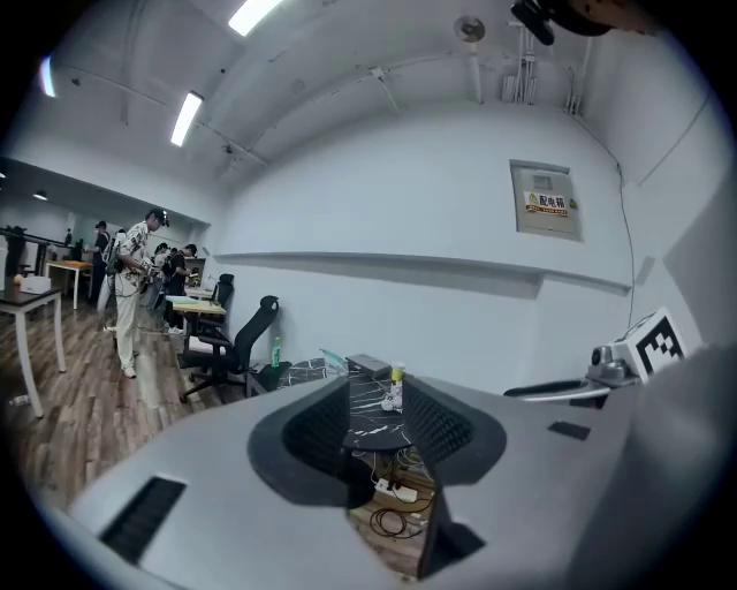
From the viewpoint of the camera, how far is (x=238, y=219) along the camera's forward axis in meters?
2.362

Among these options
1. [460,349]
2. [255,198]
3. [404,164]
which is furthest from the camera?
[255,198]

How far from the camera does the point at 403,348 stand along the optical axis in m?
1.129

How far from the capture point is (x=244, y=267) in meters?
2.277

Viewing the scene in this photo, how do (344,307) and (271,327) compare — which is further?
(271,327)

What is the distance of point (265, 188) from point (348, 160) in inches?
60.05

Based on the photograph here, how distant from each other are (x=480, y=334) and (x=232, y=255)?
3.328 metres

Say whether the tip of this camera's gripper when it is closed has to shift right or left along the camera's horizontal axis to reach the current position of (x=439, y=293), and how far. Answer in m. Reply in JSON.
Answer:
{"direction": "right", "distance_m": 0.433}

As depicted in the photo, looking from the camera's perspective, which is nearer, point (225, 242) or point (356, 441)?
point (356, 441)

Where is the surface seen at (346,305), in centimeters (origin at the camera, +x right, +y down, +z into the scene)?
(-19.8, 10.4, 137.2)

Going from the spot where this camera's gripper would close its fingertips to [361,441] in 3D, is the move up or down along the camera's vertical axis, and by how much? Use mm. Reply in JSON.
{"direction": "down", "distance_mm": 395}

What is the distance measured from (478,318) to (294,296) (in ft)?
5.225

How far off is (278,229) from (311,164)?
0.855 meters

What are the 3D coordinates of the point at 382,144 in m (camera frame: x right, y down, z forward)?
(0.105, -1.312, 1.261)

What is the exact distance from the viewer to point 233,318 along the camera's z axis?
2.267 metres

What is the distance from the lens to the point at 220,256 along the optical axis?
2.611m

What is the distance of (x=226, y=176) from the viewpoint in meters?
2.475

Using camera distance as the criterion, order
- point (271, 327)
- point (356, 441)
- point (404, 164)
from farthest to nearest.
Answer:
point (271, 327), point (404, 164), point (356, 441)

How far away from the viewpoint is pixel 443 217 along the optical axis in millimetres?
968

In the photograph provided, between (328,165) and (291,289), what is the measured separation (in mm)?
1344

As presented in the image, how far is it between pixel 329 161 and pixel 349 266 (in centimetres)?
117.9

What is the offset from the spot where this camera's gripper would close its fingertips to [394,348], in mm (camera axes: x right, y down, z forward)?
(153, 329, 1047)

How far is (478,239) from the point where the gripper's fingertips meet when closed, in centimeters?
102.8

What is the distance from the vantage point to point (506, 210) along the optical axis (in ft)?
2.643

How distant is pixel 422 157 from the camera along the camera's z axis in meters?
1.079

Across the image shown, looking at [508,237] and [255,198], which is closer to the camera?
[508,237]

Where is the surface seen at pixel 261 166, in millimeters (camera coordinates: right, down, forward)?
(-1875, -2182, 2315)
